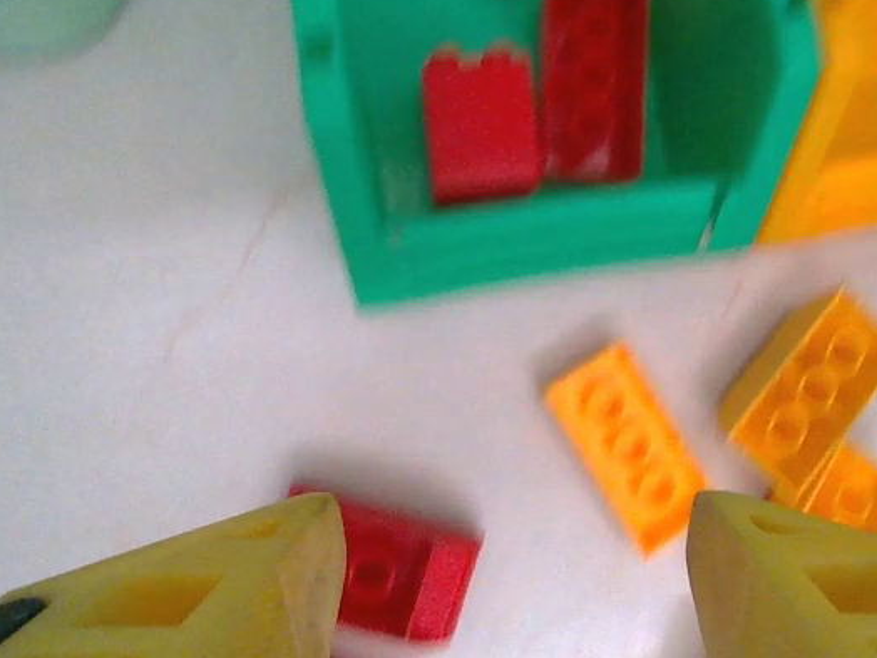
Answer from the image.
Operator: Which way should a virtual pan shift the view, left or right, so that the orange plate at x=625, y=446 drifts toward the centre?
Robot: Right
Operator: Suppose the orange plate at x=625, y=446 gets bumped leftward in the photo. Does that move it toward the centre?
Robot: Yes
